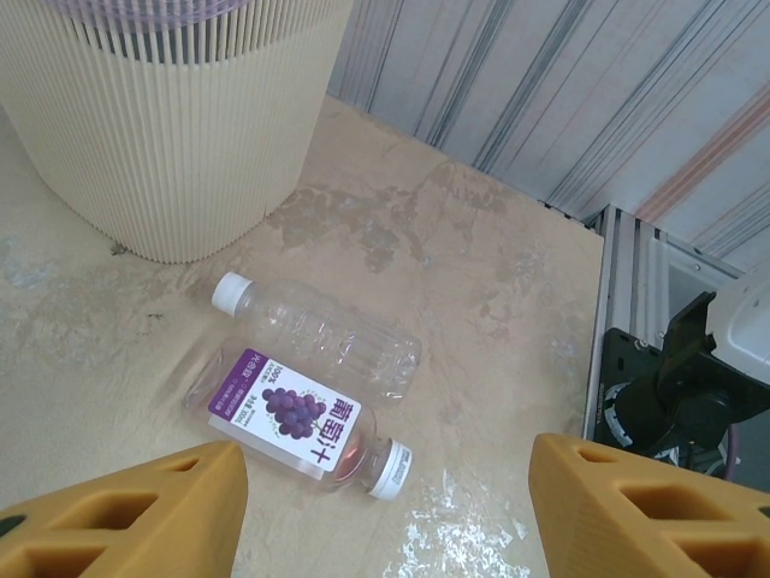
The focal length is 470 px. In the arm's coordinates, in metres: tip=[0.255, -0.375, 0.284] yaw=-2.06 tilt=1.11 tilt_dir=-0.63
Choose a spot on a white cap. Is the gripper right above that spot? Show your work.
White cap: at (394, 475)
Going straight down, the gripper lands at: (269, 574)
Error right in the image ≈ 0.071 m
Error up in the image ≈ 0.057 m
Image right, in the arm's axes = (cos(yaw), sin(yaw)) = (cos(-2.06), sin(-2.06)) = (-0.470, -0.883)
Image up, in the arm's axes = (-sin(yaw), cos(yaw)) = (0.883, -0.470)
Move = error right * image right + error up * image up = 0.071 * (-0.470, -0.883) + 0.057 * (0.883, -0.470) = (0.017, -0.089) m
Goal = tip + move = (0.255, -0.375) + (0.017, -0.089) = (0.272, -0.464) m
Length of the move = sqrt(0.017^2 + (-0.089)^2) = 0.091 m
Lined up (within 0.02 m)? 0.091 >= 0.02, so no
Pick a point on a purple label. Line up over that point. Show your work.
Purple label: at (253, 361)
Going straight down, the gripper lands at: (269, 574)
Error right in the image ≈ -0.034 m
Error up in the image ≈ 0.125 m
Image right, in the arm's axes = (cos(yaw), sin(yaw)) = (cos(-2.06), sin(-2.06)) = (-0.470, -0.883)
Image up, in the arm's axes = (-sin(yaw), cos(yaw)) = (0.883, -0.470)
Move = error right * image right + error up * image up = -0.034 * (-0.470, -0.883) + 0.125 * (0.883, -0.470) = (0.126, -0.029) m
Goal = tip + move = (0.255, -0.375) + (0.126, -0.029) = (0.381, -0.404) m
Length of the move = sqrt(0.126^2 + (-0.029)^2) = 0.129 m
Lined up before moving (within 0.02 m)? 0.129 >= 0.02, so no
